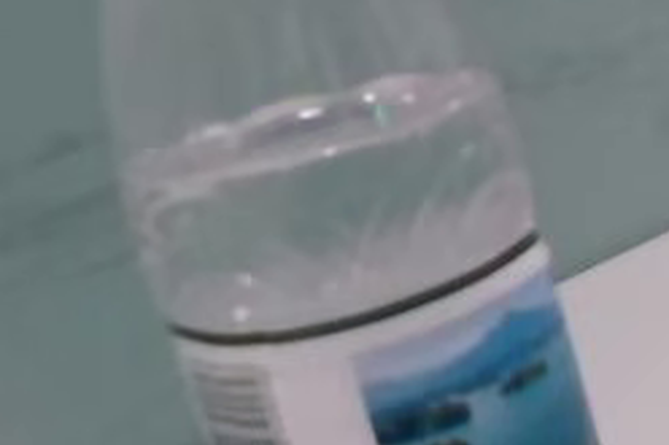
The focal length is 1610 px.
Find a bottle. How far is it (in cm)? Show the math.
Position in the image: (327, 190)
Opposite edges: (147, 269), (517, 150)
Size in the image = √((517 − 147)² + (269 − 150)²) = 389 px
Real size ≈ 6.1 cm
Depth = focal length × real size ÷ size in the image = 1610 × 6.1 ÷ 389 = 25.2 cm
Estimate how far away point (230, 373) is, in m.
0.255
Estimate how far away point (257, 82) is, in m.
0.241
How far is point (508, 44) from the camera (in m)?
0.628
